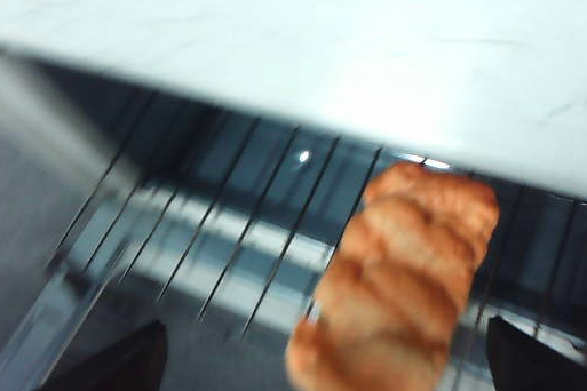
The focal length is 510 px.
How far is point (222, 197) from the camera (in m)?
0.316
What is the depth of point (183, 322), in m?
0.317
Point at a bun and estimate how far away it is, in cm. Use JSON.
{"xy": [397, 295], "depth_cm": 17.9}
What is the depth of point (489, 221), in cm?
19.0
